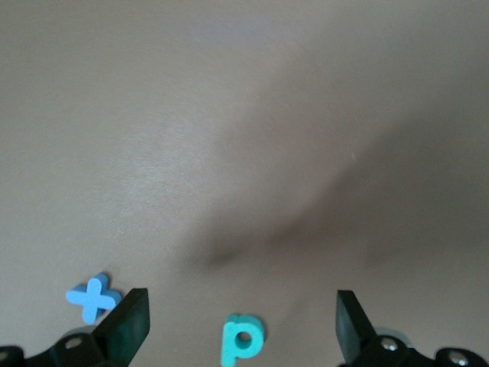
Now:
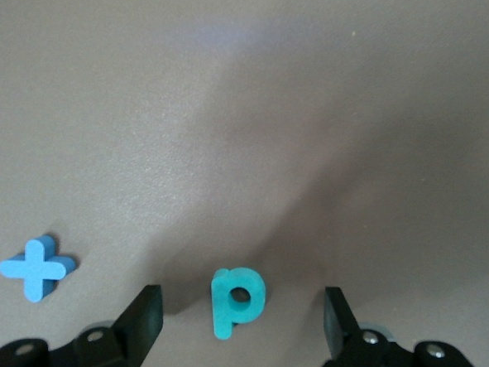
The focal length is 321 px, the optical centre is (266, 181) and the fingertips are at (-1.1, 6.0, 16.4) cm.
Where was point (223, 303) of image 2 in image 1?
[231, 341]
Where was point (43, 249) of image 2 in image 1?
[100, 286]
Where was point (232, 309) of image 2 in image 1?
[238, 347]
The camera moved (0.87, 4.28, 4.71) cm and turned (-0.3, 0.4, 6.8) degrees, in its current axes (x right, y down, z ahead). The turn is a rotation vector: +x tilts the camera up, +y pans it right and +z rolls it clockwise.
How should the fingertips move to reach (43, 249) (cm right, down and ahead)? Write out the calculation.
In image 1: (100, 286)
Lens distortion: small
Without the rotation = (100, 286) rotated by (0.3, -0.4, -6.8) degrees = (111, 304)
Disparity in x = 111 - 43 = 68 px
Pixels from centre = 111 - 266 = -155 px
Depth = (focal length * move right - pixels from centre * move ahead) / disparity = (321 * 0.87 - (-155) * 4.71) / 68 = (279.27 - (-730.05)) / 68 = 1009.32 / 68 = 14.8 cm
Right of the camera: about -10.4 cm
Down from the camera: about 3.2 cm
From the fingertips = (right, down, depth) - fingertips = (-10.4, 3.2, 14.8) - (-1.1, 6.0, 16.4) = (-9.3, -2.8, -1.6) cm
Is that point where the fingertips would close? no
